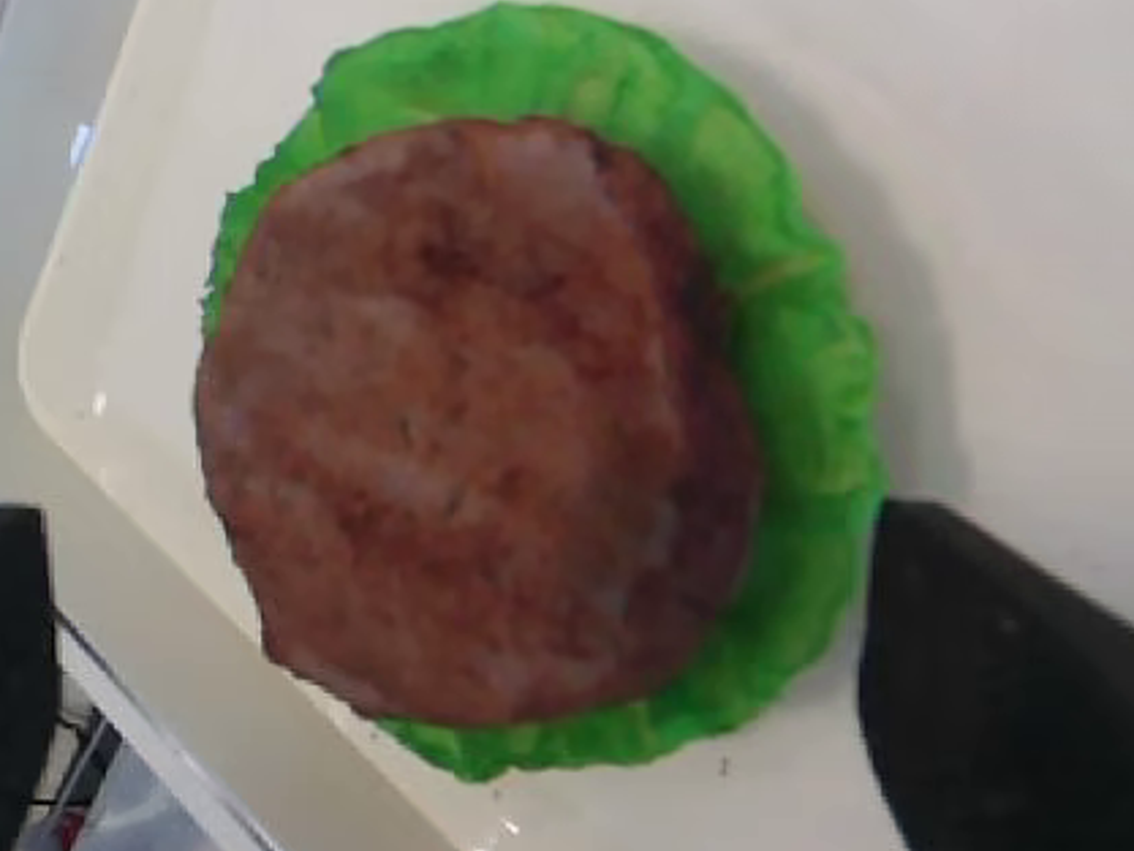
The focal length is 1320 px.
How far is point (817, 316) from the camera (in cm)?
17.7
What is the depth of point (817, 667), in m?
0.201
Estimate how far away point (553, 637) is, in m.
0.171
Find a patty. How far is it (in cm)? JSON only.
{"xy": [482, 460], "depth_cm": 17.3}
